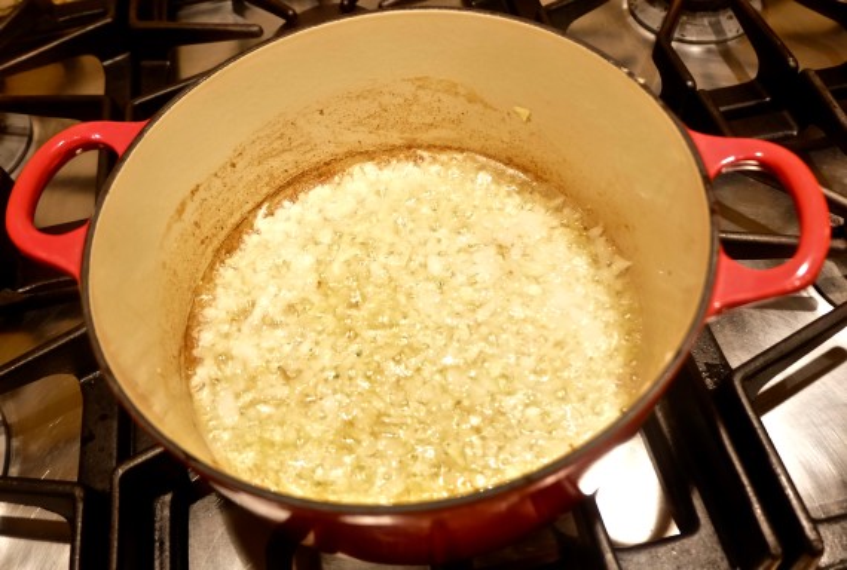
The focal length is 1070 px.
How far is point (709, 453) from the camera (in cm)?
50.3
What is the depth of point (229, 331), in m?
0.58
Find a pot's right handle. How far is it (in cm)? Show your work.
Location: (807, 215)
Endpoints: (758, 140), (776, 296)
Apparent span = √((776 - 758)² + (296 - 140)²) = 157 px
True span ≈ 6.6 cm
Depth = focal length · true span / apparent span = 1070 · 6.6 / 157 = 45.0 cm
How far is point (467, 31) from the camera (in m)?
0.56
